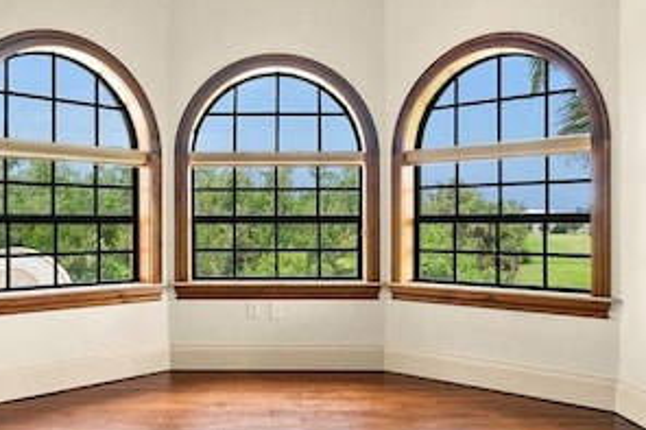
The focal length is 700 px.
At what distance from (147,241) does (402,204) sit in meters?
1.93

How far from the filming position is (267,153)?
532 cm

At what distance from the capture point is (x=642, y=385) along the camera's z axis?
4090 millimetres

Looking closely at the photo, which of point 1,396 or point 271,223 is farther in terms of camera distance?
point 271,223

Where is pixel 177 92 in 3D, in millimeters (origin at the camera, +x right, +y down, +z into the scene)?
(-1095, -910, 5159)

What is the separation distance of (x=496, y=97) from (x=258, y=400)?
2.64 meters

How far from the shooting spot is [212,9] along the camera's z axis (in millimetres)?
5162

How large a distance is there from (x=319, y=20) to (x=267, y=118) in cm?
83

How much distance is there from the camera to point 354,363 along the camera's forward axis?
523cm

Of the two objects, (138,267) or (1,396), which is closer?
(1,396)

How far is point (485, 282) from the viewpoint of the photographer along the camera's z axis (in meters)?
5.03

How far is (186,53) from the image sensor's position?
16.9ft

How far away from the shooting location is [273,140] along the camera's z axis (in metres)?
5.39

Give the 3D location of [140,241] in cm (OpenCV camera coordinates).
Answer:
(-139, 20, 518)

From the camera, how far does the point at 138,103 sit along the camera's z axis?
5.00 meters

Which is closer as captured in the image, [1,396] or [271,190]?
[1,396]

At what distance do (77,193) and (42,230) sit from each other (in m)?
0.36

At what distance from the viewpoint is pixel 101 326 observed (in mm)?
4795

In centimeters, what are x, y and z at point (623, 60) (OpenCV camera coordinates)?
(179, -93, 433)

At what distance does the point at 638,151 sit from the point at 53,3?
12.5 feet

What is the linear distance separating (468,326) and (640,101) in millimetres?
1805
